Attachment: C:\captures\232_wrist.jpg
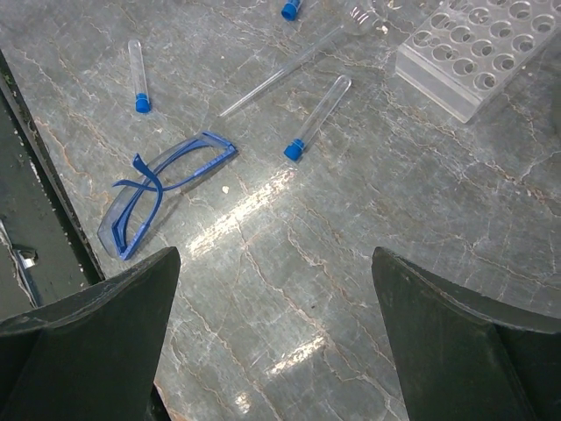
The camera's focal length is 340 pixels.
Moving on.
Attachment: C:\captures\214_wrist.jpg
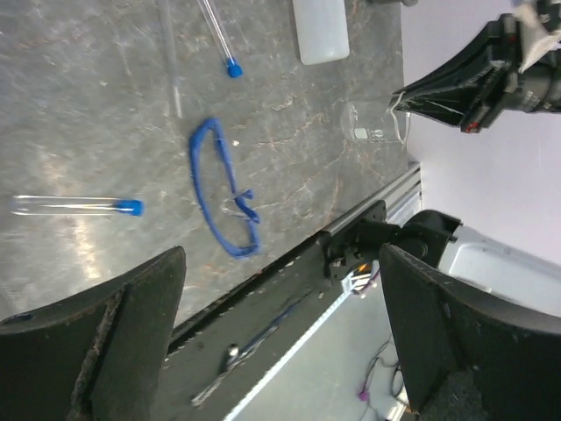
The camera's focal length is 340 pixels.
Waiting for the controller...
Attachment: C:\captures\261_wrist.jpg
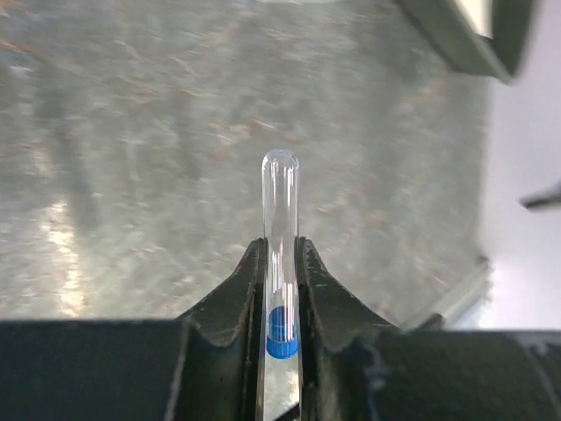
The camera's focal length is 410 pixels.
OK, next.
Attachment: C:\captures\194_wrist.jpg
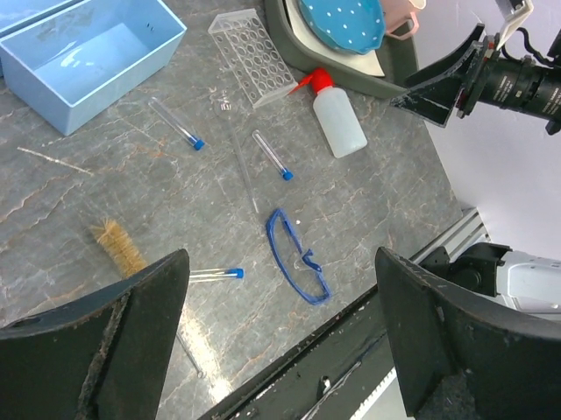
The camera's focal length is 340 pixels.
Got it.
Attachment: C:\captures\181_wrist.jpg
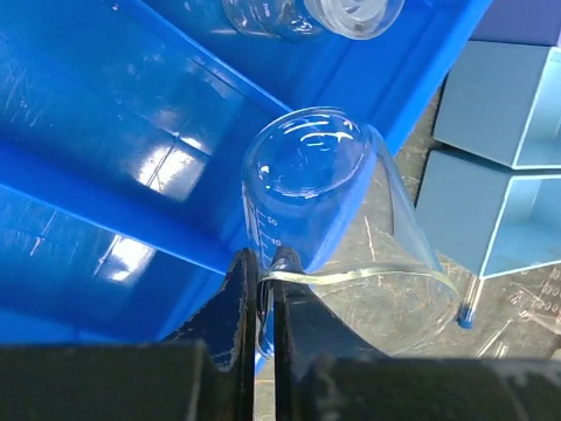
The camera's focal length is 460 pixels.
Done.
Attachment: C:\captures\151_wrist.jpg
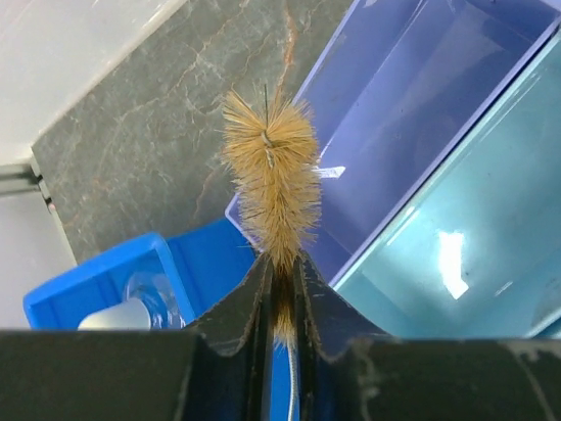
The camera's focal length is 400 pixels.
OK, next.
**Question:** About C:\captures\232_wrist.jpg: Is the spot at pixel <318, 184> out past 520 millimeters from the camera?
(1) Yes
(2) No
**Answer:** 2

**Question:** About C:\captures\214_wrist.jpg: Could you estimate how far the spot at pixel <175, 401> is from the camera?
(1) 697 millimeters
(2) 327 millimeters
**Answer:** 2

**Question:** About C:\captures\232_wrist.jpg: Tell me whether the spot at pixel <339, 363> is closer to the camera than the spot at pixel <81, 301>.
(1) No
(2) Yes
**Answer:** 1

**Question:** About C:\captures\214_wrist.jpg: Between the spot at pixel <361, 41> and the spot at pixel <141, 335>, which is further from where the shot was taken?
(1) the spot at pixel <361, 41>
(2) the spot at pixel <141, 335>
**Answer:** 1

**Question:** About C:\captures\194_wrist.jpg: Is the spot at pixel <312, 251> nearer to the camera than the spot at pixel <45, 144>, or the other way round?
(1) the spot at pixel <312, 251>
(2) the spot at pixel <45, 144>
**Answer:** 2

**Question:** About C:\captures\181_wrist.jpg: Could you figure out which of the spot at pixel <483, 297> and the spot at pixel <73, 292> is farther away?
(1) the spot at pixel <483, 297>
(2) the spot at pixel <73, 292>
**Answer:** 1

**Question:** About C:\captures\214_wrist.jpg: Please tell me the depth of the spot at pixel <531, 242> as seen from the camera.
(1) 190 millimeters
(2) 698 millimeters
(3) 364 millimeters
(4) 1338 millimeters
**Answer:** 2

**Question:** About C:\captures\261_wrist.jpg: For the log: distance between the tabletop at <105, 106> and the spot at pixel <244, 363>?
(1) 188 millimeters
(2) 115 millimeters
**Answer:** 1

